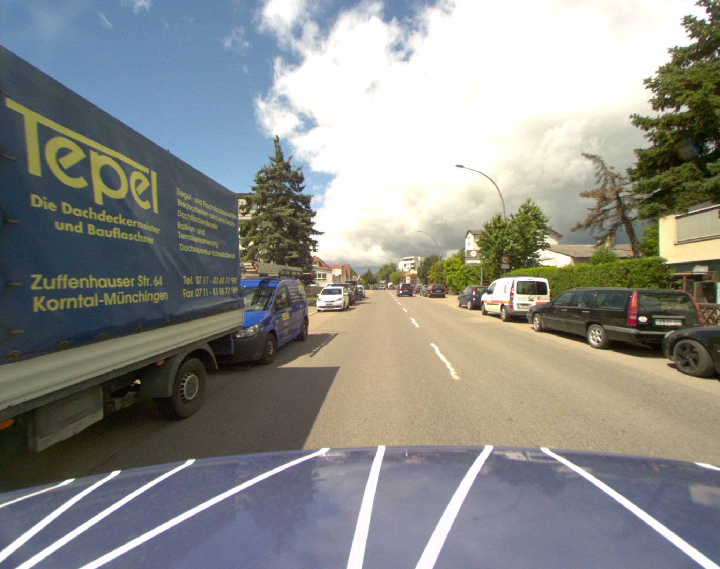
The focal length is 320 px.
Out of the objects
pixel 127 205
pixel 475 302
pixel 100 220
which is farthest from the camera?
pixel 475 302

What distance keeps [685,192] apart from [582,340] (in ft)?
24.0

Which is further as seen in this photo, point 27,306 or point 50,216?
point 50,216

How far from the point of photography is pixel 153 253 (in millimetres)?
3336

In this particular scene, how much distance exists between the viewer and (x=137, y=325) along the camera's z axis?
302 cm

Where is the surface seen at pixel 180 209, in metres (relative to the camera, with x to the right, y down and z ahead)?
(-2.06, -0.86, 3.87)

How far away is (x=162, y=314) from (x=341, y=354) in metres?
4.79

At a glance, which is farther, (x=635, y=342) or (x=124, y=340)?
(x=635, y=342)

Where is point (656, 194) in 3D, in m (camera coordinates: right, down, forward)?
(11.34, -3.43, 11.32)

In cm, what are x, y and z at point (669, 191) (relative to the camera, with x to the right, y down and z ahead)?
(1148, -344, 1093)

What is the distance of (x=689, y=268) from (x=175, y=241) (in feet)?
86.5

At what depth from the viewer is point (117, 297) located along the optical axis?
281 centimetres

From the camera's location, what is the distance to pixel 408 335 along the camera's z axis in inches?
392

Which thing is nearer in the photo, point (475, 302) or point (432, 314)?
point (432, 314)

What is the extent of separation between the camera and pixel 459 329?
11059 mm

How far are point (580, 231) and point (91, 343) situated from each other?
55.8 feet

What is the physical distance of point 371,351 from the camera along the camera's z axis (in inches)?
309

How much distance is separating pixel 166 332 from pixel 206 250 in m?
1.35

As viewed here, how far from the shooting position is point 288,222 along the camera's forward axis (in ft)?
72.5

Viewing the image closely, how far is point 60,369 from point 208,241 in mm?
2406

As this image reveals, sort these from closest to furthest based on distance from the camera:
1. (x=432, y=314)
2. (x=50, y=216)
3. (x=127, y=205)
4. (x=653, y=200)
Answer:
(x=50, y=216)
(x=127, y=205)
(x=653, y=200)
(x=432, y=314)

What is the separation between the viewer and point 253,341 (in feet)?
19.8

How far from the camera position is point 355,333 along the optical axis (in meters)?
11.0
